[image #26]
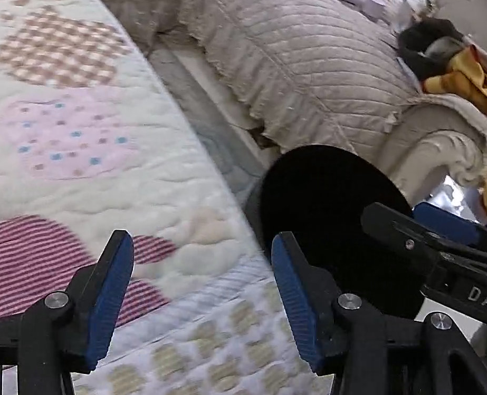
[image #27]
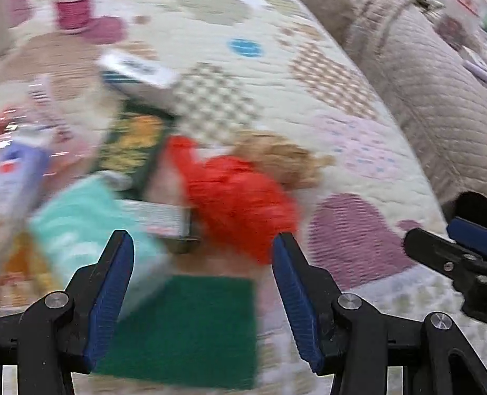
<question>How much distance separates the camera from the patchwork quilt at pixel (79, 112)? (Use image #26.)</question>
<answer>0.213 m</answer>
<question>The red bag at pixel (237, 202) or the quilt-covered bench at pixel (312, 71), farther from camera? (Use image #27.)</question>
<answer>The quilt-covered bench</answer>
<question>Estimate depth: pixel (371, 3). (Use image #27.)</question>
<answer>1.024 m</answer>
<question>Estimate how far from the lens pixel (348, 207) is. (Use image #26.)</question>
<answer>0.365 m</answer>
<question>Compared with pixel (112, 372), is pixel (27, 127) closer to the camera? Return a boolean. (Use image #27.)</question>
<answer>False</answer>
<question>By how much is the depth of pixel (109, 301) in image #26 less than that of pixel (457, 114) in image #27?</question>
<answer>0.664 m</answer>
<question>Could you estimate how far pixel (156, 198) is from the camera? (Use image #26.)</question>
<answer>0.204 m</answer>
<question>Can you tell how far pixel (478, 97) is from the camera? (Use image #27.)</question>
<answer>0.747 m</answer>
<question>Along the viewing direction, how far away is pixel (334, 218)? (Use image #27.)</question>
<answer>0.267 m</answer>
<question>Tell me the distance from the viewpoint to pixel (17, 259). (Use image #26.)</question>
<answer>0.149 m</answer>
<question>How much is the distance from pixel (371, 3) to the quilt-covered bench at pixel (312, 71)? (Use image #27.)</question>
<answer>0.963 m</answer>
